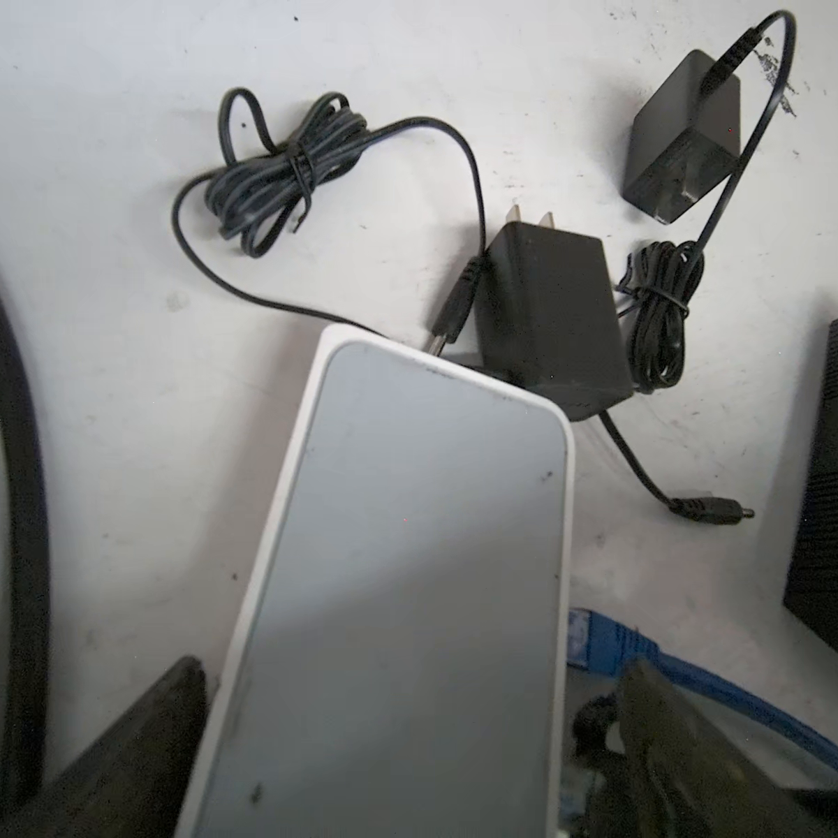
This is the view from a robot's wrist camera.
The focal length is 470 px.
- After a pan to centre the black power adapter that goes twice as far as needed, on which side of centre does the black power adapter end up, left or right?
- Left
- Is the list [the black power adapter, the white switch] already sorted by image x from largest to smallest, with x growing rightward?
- Yes
